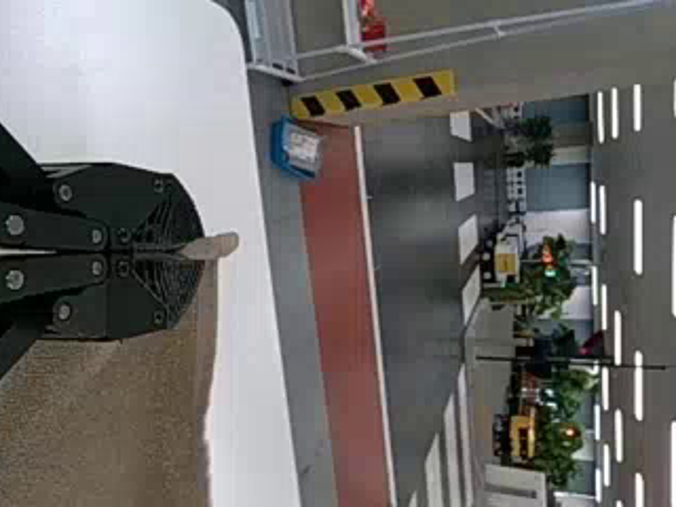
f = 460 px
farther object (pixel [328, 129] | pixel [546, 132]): Pixel [546, 132].
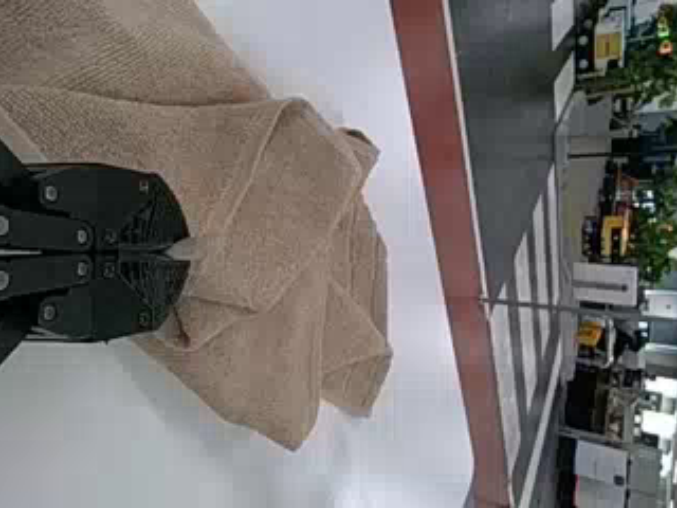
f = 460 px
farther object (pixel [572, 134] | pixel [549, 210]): Pixel [572, 134].
